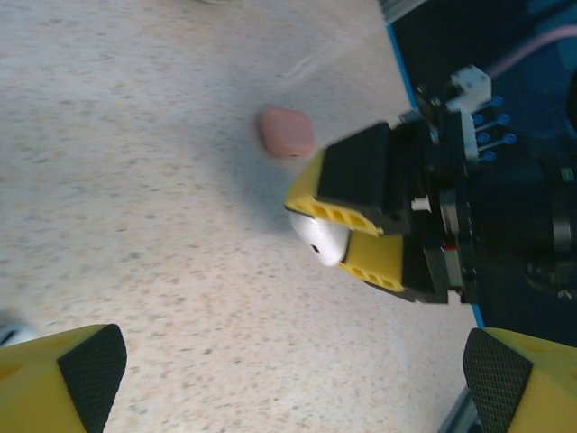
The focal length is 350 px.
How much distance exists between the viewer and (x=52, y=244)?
6.72 inches

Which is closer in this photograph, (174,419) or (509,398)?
(509,398)

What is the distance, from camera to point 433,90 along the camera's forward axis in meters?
0.235

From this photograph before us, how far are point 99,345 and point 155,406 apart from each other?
125mm

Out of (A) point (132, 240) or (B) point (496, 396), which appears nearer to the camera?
(B) point (496, 396)

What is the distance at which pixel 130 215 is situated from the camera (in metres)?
0.204

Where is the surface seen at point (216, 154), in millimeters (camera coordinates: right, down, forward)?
(-54, -47, 267)

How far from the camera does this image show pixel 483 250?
0.174 m

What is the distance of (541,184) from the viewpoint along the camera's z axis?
0.160 meters

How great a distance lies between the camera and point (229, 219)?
259mm

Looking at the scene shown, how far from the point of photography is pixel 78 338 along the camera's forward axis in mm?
80

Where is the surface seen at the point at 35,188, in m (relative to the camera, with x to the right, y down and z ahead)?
(-0.125, -0.014, 0.172)

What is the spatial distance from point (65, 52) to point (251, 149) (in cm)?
14.2

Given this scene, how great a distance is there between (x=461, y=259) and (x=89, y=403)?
16.5cm

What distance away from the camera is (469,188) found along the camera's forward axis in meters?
0.166

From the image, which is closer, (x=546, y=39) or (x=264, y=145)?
(x=264, y=145)

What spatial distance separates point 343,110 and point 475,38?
39.6 centimetres
